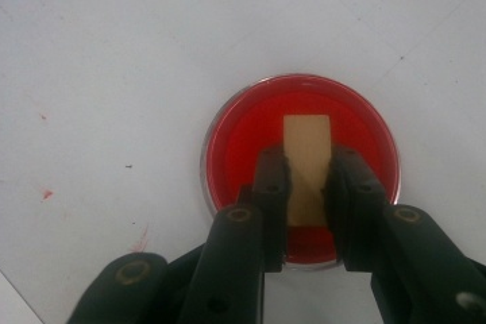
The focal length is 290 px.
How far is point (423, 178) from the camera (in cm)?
13.2
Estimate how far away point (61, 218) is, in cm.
11.6
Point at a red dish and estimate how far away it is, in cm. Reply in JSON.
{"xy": [245, 131], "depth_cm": 11.7}
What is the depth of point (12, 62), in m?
0.129
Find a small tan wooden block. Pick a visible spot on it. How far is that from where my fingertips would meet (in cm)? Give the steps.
Where the fingertips would meet: pixel (304, 184), depth ≈ 11.2 cm
Small tan wooden block: pixel (307, 128), depth ≈ 9.7 cm
Forward = object depth - fingertip depth = 9.7 - 11.2 = -1.5 cm
Right of the fingertips ≈ 0.0 cm
Down from the fingertips ≈ -1.9 cm
Distance = √(forward² + right² + down²) = √((-1.5)² + 0.0² + (-1.9)²) = 2.4 cm
